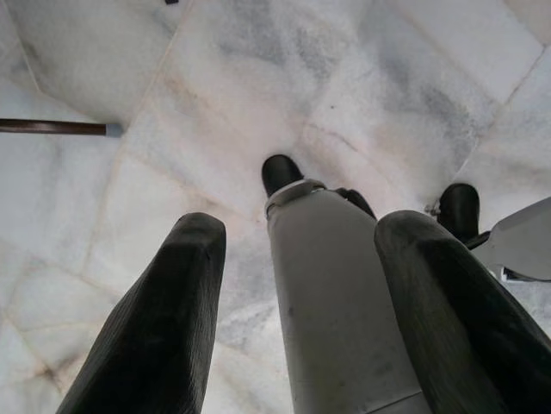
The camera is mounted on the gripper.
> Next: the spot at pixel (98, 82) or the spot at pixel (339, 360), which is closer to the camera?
spot at pixel (339, 360)
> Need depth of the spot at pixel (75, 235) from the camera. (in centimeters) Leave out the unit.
65.2
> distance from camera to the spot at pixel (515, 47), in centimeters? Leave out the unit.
59.3
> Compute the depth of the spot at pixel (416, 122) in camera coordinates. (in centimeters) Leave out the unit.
61.0
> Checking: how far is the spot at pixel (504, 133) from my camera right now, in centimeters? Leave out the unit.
61.1
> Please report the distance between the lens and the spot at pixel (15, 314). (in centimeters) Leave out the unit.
67.9
